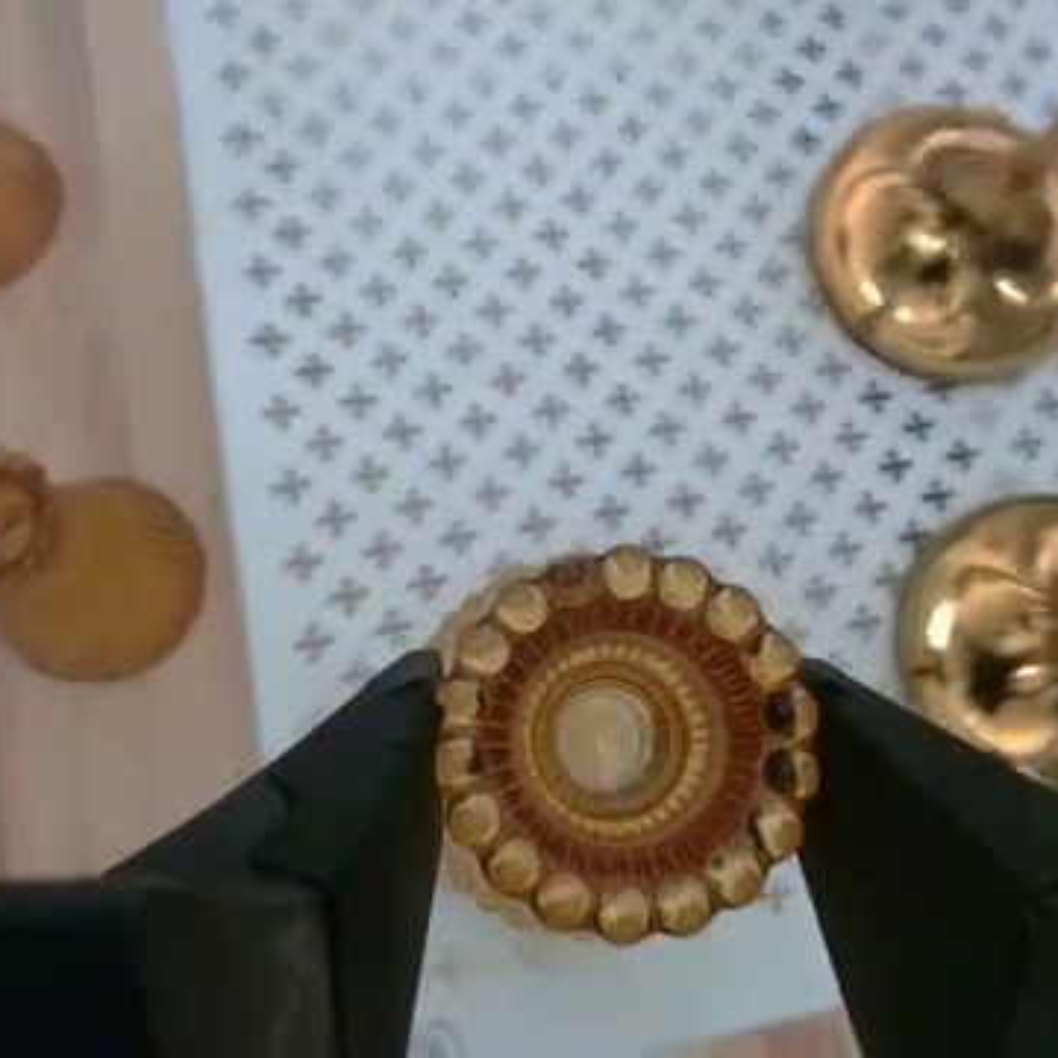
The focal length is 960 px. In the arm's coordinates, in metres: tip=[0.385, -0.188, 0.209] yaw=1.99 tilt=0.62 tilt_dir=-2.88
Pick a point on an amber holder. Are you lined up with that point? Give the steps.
Amber holder: at (612, 745)
Spot straight below the gripper: (615, 695)
Offset right in the image ≈ -0.003 m
Offset up in the image ≈ -0.006 m
Image right, in the arm's axes = (cos(yaw), sin(yaw)) = (cos(1.99), sin(1.99)) = (-0.407, 0.913)
Image up, in the arm's axes = (-sin(yaw), cos(yaw)) = (-0.913, -0.407)
Move = offset right × image right + offset up × image up = -0.003 × (-0.407, 0.913) + (-0.006) × (-0.913, -0.407) = (0.007, 0.000) m
Target = tip + move = (0.385, -0.188) + (0.007, 0.000) = (0.392, -0.188) m
Length of the move = √(0.007² + 0.000²) = 0.007 m
Lined up (within 0.02 m)? 0.007 < 0.02, so yes
